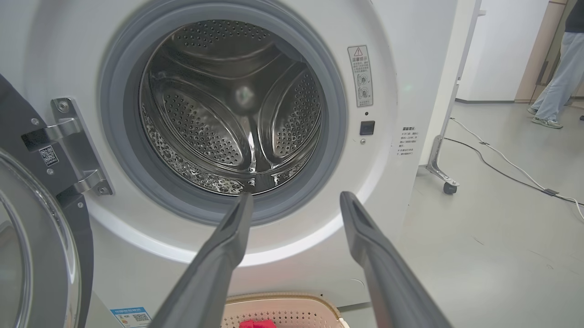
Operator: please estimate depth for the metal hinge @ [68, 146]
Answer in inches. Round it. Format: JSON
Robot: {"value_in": 9}
